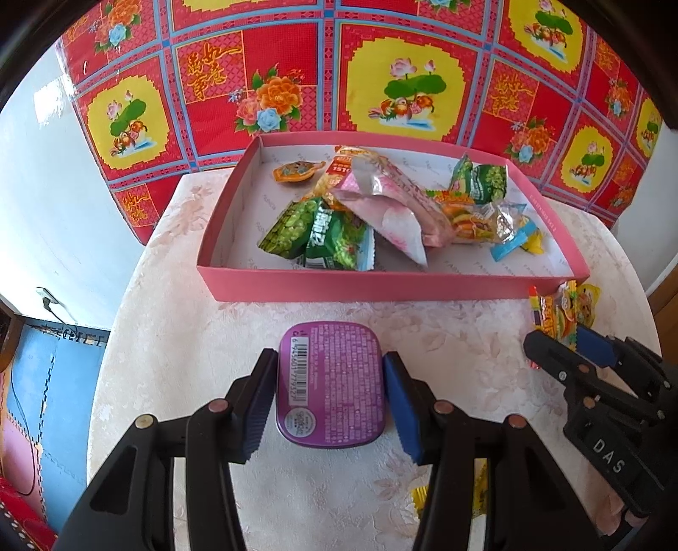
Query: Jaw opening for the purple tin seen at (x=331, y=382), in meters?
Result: I'd put it at 0.046m.
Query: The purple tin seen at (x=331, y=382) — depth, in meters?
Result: Maybe 0.105m.
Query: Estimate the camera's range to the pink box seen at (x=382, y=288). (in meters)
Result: Roughly 0.134m.
